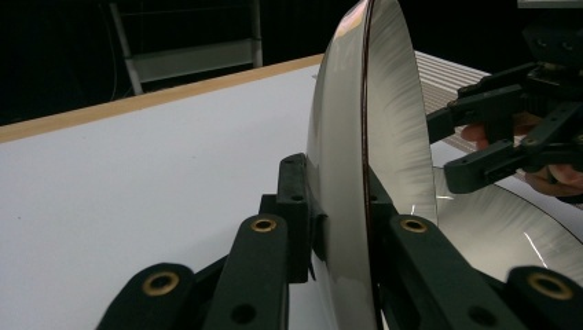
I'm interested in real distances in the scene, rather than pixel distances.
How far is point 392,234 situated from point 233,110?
392 mm

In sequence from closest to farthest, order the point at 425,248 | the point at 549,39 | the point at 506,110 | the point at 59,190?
1. the point at 425,248
2. the point at 549,39
3. the point at 506,110
4. the point at 59,190

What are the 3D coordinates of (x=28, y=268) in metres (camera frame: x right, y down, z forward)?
(-0.198, 0.078, 0.223)

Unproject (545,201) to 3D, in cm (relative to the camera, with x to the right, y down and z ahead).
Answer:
(25.5, 3.6, 29.8)

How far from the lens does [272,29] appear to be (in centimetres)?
187.8

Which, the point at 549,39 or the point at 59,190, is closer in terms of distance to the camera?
the point at 549,39

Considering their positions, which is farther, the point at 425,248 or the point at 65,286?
the point at 65,286

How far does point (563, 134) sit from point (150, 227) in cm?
30.3

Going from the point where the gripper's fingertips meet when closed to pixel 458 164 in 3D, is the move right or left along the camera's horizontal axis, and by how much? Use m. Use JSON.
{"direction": "right", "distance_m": 0.088}

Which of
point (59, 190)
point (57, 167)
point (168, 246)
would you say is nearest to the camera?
point (168, 246)

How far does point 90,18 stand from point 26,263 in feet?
5.264

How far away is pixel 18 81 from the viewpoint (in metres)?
1.327

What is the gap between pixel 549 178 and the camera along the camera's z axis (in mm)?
219

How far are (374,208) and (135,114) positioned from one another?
425mm

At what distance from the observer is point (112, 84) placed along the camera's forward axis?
1.595 m

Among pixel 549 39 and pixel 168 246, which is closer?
pixel 549 39

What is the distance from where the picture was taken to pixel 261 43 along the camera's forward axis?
1871mm

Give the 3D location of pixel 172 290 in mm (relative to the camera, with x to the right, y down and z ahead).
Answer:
(-23, 24, 56)

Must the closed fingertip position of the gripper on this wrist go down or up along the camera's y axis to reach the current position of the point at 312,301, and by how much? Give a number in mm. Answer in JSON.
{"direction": "down", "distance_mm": 89}

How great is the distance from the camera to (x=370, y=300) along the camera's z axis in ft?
0.231

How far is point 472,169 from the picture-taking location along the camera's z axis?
0.170 metres

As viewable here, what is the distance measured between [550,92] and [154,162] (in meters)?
0.353

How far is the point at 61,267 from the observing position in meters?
0.224

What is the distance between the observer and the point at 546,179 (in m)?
0.223

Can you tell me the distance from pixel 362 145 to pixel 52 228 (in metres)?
0.290

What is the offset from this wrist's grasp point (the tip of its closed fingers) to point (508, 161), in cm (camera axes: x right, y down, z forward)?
(11.5, -1.0, 5.7)

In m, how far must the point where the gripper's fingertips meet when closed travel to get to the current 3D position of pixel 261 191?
0.190
